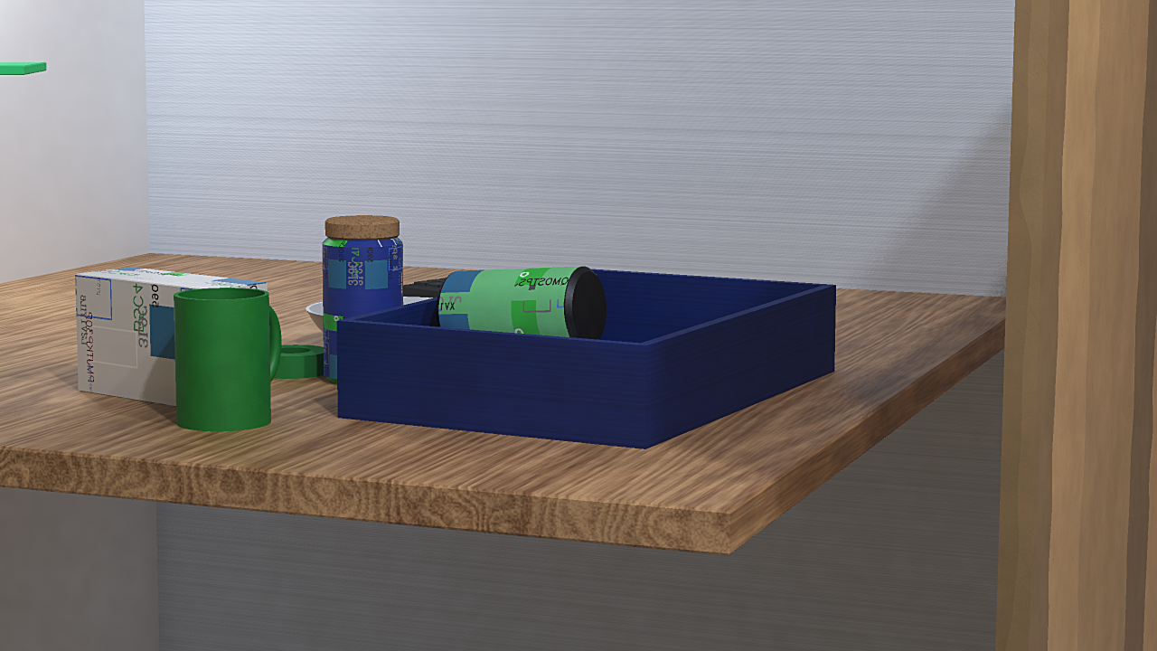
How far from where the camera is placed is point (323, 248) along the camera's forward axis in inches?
75.83

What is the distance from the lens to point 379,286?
1912mm

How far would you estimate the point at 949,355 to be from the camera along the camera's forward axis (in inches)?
82.40

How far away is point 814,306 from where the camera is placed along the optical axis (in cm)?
195.4

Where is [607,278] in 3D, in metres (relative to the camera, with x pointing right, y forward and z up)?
(0.026, 2.084, 0.042)

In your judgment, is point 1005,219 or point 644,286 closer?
point 644,286

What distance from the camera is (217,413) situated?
1.73 m

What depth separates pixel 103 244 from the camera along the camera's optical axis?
2758 millimetres

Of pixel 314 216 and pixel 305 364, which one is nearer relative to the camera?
pixel 305 364

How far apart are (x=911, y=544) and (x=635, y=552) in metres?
0.32

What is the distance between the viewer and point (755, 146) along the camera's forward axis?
2561mm

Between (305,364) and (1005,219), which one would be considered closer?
(305,364)

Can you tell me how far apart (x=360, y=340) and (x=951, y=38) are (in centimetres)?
94.8

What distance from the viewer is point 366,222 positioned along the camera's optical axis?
190.5 cm

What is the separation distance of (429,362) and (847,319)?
2.247 ft

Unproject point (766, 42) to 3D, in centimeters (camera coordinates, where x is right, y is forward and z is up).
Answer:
(20.5, 254.0, 30.8)

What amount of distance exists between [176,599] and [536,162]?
0.74 m
